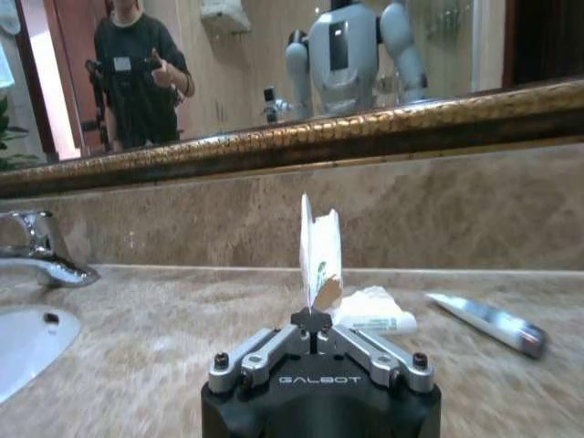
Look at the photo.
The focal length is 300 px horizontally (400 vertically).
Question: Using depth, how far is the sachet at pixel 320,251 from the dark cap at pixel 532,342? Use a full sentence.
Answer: A straight line from the sachet at pixel 320,251 to the dark cap at pixel 532,342 would be 201 mm long.

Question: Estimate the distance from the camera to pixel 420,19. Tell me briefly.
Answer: The range from the camera to pixel 420,19 is 2001 mm.

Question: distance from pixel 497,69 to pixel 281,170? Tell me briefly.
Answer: The estimated distance from pixel 281,170 to pixel 497,69 is 1357 mm.

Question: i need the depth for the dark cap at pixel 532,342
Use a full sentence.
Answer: The camera sees the dark cap at pixel 532,342 at a depth of 264 mm.

